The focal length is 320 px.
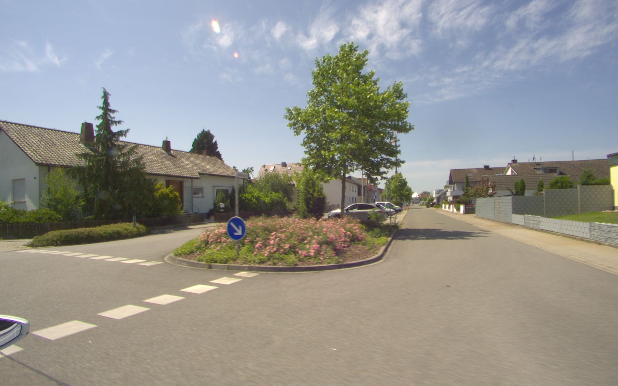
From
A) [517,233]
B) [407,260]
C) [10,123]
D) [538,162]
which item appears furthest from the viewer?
[538,162]

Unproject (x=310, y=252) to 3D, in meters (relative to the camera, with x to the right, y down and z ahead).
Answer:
(0.02, 1.38, 8.44)

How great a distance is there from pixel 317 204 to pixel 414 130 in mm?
6772

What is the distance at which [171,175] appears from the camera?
25.2 metres

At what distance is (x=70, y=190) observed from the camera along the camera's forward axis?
17374 mm

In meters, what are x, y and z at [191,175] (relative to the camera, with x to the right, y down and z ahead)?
(-10.19, -1.92, 27.37)

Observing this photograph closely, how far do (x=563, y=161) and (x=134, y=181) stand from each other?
194 ft

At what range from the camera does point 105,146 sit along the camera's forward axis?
19.2 metres

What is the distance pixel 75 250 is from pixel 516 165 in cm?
5784

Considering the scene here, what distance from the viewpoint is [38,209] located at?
1698 cm

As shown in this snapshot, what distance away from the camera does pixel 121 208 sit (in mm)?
19553

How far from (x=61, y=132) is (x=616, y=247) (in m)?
31.5

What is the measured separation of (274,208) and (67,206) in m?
21.2

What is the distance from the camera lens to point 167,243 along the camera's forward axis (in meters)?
13.3

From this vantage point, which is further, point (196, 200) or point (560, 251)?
point (196, 200)

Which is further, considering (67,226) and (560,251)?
(67,226)

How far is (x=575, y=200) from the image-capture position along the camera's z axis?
20860 mm

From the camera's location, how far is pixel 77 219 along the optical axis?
20021 mm

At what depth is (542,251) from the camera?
10980mm

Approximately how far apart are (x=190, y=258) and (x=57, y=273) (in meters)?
2.95

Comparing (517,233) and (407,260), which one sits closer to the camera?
(407,260)

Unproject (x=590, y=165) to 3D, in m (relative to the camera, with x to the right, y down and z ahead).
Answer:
(41.66, -4.81, 46.87)

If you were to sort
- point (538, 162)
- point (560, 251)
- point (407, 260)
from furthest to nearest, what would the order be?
point (538, 162)
point (560, 251)
point (407, 260)
